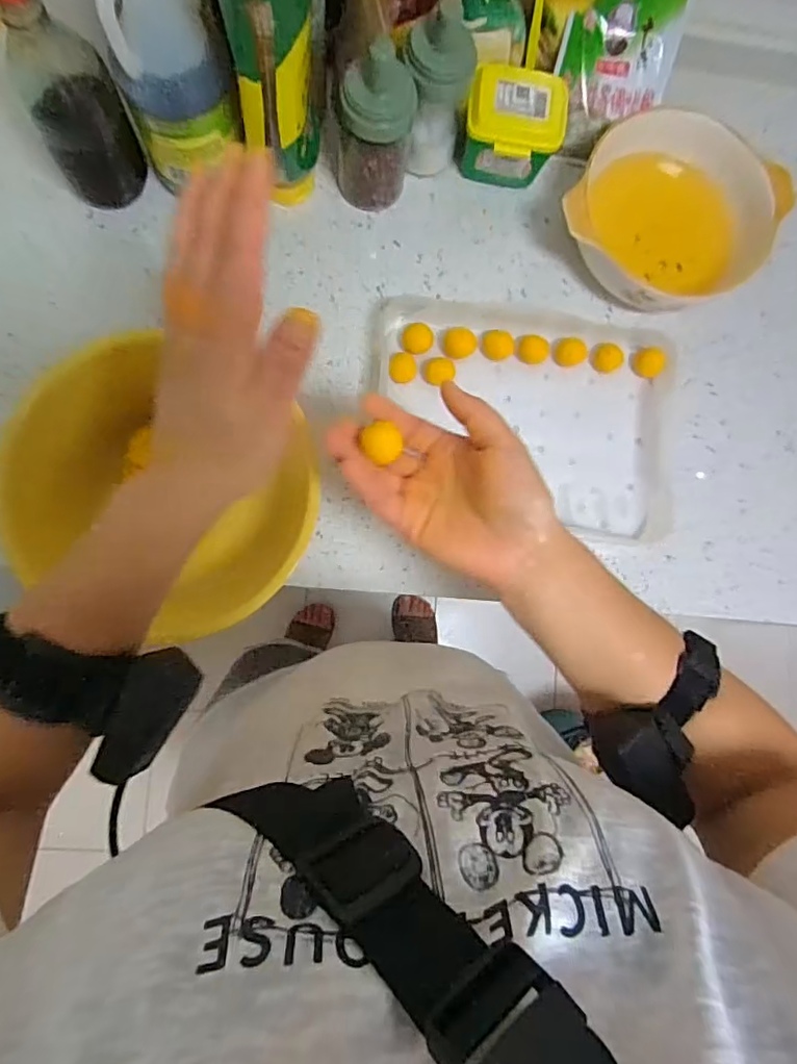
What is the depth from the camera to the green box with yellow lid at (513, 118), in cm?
56.5
